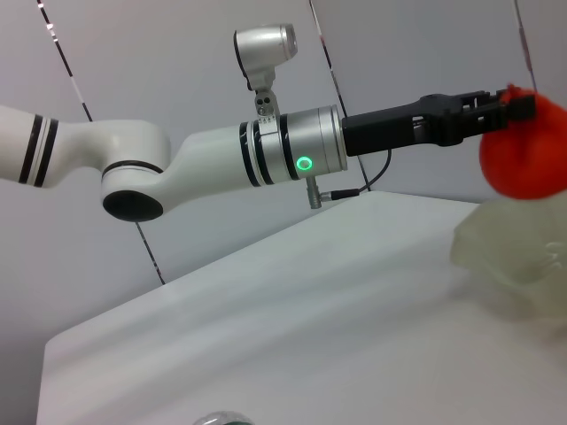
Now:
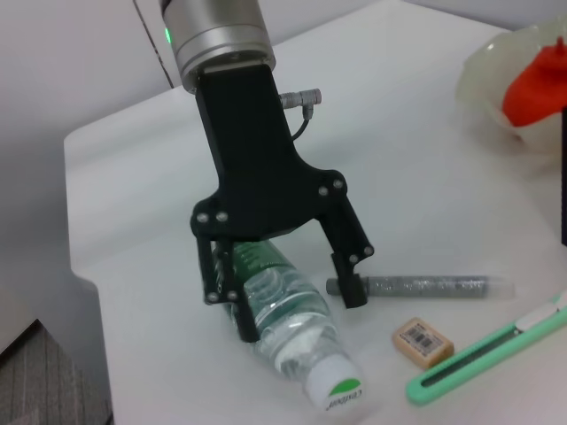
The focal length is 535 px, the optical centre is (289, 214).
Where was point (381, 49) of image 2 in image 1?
[370, 231]
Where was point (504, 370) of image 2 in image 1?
out of view
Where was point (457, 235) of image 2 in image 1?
[484, 410]
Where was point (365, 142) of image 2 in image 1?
[364, 318]
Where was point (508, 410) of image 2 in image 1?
out of view
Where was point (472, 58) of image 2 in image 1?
[462, 225]
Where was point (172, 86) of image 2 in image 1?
[163, 282]
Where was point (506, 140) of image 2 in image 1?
[515, 303]
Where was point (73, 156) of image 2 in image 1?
[52, 360]
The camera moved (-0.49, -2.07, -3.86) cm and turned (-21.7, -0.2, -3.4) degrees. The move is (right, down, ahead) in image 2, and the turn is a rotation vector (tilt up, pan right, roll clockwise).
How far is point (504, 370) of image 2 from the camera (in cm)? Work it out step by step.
Same point in image 1: out of view, so can't triangulate
Depth ≈ 32.0 cm
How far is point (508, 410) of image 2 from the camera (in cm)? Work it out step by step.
Same point in image 1: out of view, so can't triangulate
Depth ≈ 30.0 cm
